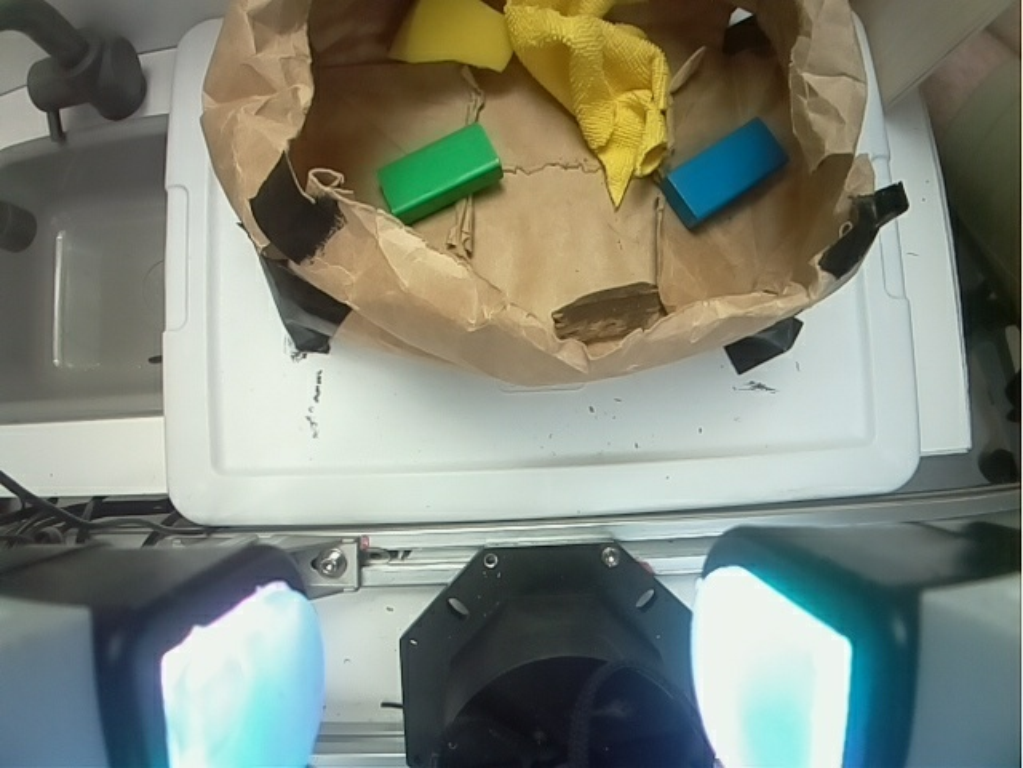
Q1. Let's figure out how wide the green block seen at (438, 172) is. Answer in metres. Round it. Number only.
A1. 0.03

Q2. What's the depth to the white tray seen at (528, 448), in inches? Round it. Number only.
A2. 11

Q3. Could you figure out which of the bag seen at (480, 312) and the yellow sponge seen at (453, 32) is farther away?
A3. yellow sponge

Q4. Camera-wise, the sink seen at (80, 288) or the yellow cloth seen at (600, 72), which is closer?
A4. yellow cloth

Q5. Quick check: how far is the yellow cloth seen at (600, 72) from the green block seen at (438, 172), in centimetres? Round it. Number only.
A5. 9

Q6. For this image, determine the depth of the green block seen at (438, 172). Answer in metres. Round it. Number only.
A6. 0.27

